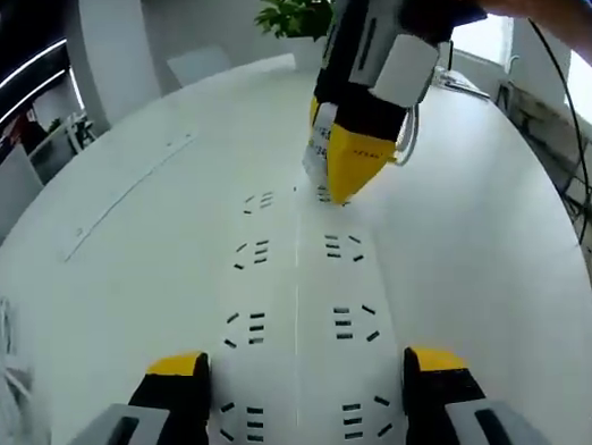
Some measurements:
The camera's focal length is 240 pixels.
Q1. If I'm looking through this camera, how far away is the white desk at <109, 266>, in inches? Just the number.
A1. 7.0

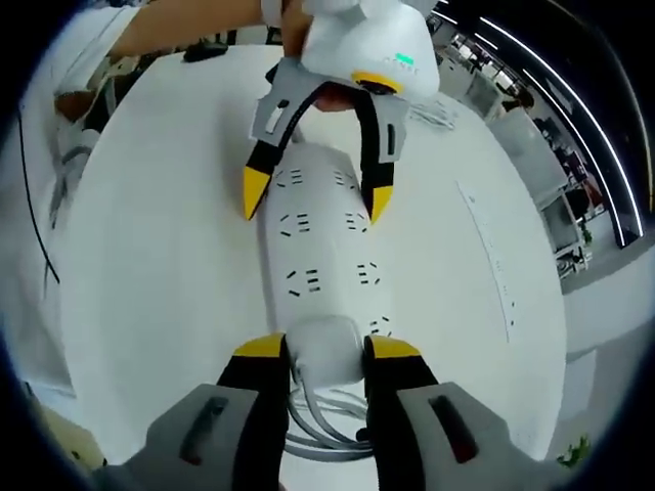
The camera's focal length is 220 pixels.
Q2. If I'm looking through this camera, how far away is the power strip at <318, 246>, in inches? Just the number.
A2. 6.4

